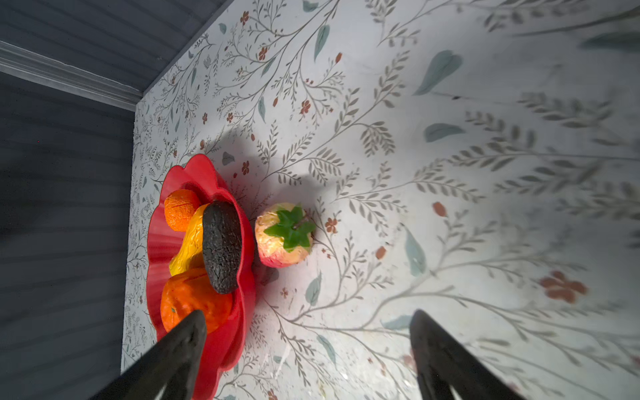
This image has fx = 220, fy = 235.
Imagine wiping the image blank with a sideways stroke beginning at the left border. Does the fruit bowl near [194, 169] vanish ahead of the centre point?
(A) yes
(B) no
A
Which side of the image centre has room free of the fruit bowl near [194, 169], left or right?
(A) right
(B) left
A
